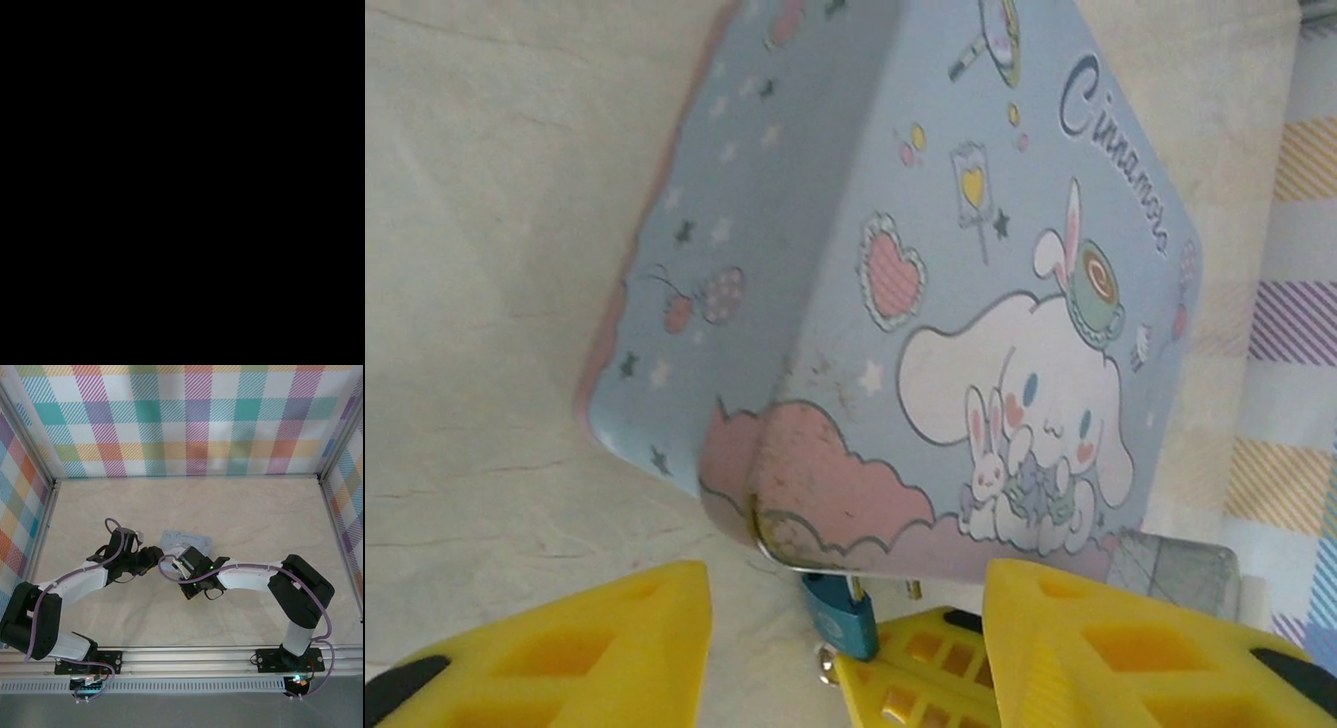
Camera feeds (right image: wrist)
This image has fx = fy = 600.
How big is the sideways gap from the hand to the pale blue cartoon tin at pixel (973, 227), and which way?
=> 2.5 cm to the right
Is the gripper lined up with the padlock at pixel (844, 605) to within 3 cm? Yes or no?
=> No
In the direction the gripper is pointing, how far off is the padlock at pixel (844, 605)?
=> 6.2 cm
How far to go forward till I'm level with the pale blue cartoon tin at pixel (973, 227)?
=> 4.7 cm
